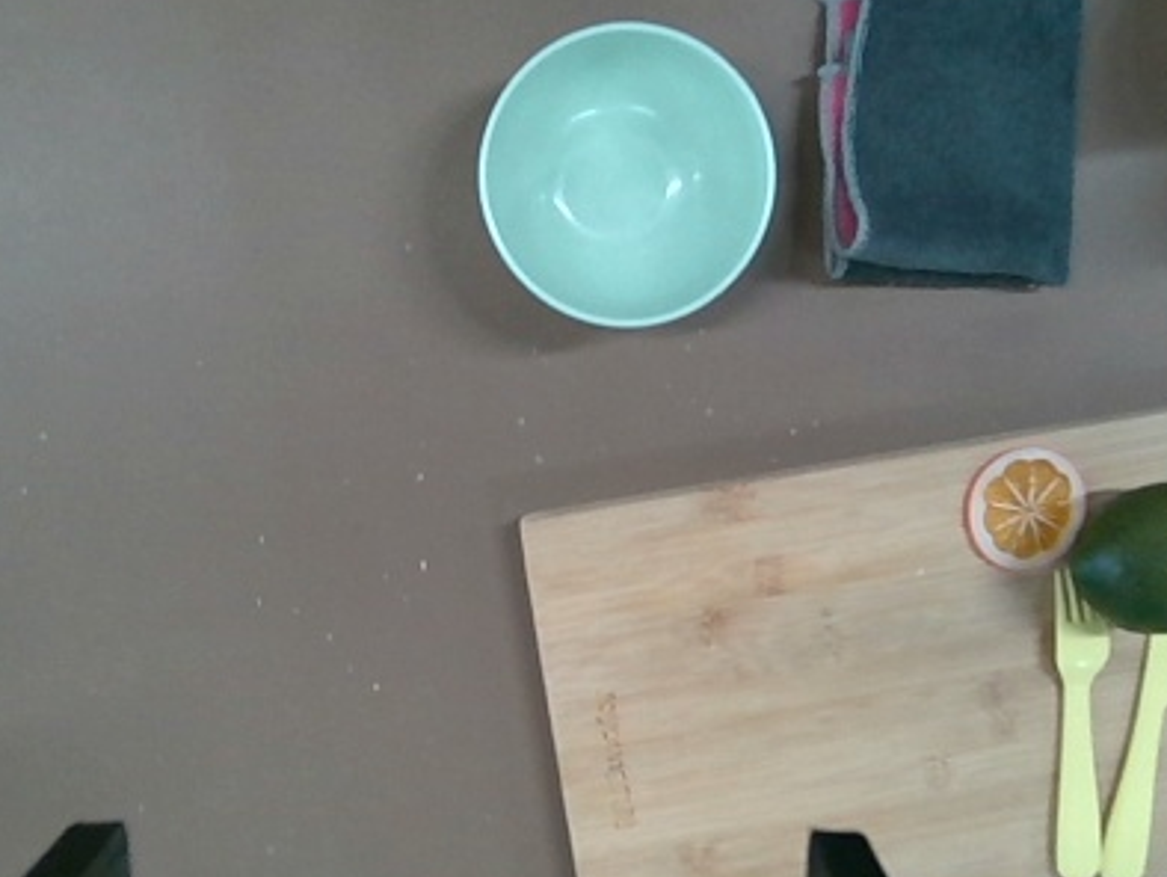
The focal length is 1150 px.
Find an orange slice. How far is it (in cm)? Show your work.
Position in the image: (1026, 511)
Edges: (1026, 448), (1026, 570)
Size in pixels = 570 - 448 = 122 px
Physical size: about 5.7 cm
Depth = focal length * physical size / size in pixels = 1150 * 5.7 / 122 = 53.7 cm
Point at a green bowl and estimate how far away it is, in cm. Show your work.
Position in the image: (629, 167)
Edges: (627, 22), (627, 327)
Size in pixels = 327 - 22 = 305 px
Physical size: about 12.1 cm
Depth = focal length * physical size / size in pixels = 1150 * 12.1 / 305 = 45.6 cm
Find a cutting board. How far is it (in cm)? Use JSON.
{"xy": [780, 656], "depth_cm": 53.6}
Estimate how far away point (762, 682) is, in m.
0.537
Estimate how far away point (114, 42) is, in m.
0.489
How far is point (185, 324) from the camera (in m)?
0.510
